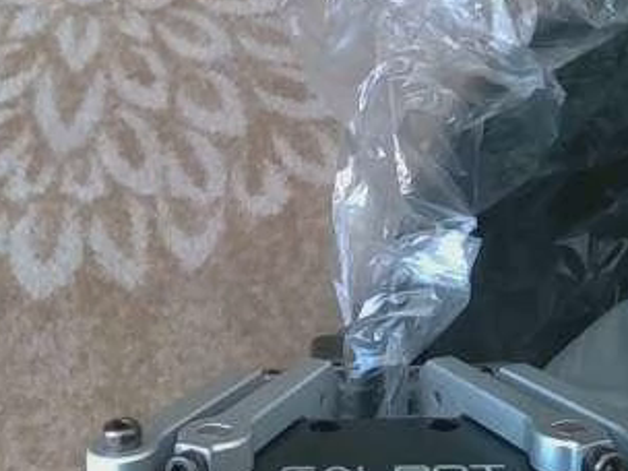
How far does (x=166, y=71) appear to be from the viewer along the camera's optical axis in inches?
20.84

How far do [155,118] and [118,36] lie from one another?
2.77 inches

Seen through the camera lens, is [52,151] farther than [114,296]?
Yes

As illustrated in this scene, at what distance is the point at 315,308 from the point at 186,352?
0.076 m

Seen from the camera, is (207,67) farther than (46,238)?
Yes

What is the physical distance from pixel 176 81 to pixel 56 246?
133 millimetres

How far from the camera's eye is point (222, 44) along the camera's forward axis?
54.3 cm

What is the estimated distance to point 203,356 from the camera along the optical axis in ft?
1.497

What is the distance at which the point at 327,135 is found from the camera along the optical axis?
523 mm

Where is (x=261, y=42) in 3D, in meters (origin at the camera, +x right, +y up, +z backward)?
(-0.036, 0.132, -0.548)

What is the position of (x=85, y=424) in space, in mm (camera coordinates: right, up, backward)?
(-119, -98, -435)

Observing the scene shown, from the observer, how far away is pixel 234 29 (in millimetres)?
549

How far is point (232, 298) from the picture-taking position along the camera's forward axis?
18.55 inches

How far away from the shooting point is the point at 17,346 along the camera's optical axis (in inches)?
17.63

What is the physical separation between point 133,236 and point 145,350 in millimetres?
69

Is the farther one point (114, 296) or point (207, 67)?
point (207, 67)

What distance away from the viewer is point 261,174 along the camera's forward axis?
0.505 m
